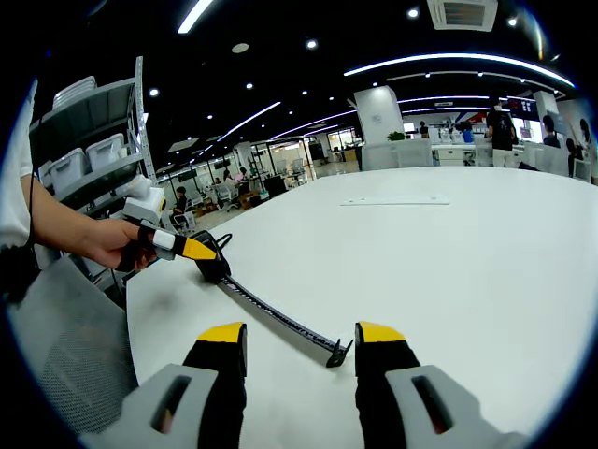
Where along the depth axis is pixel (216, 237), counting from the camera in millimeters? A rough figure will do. It's 579 millimeters away.
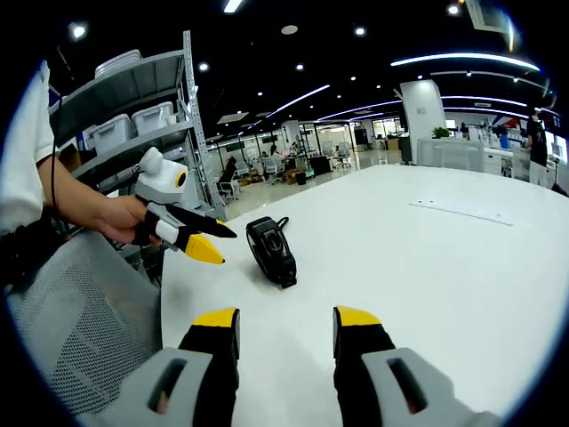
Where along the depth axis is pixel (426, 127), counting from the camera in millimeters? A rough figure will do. It's 3337 millimeters away.
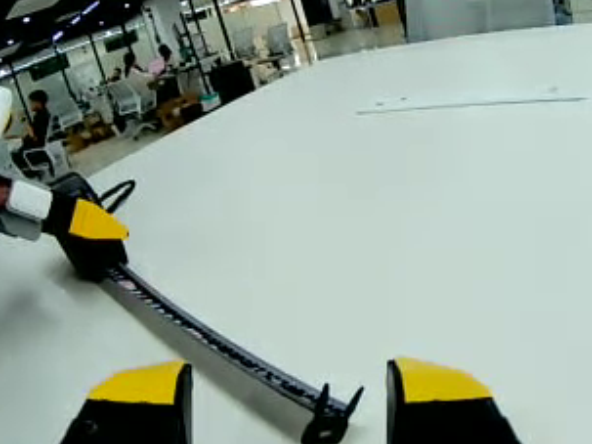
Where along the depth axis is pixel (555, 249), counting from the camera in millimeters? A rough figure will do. It's 192 millimeters away.
